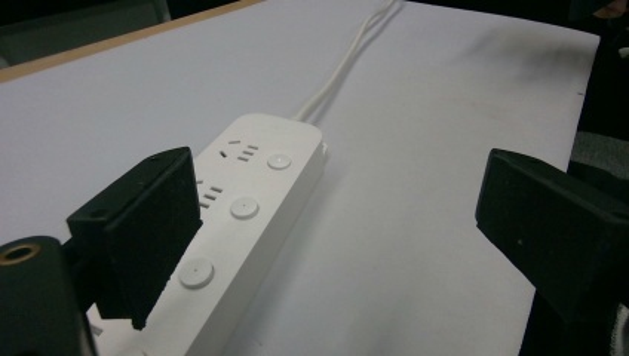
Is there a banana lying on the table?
No, there isn't.
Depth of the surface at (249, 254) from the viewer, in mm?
150 millimetres
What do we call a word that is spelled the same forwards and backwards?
It is called a palindrome.
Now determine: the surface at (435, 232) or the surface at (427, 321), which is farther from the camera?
the surface at (435, 232)
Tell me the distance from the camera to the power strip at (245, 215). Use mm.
163 millimetres
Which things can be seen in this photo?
A white power strip with a cord, a pale tabletop, and the dark jaws of a gripper are in view.
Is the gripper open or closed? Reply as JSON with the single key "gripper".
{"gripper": "open"}
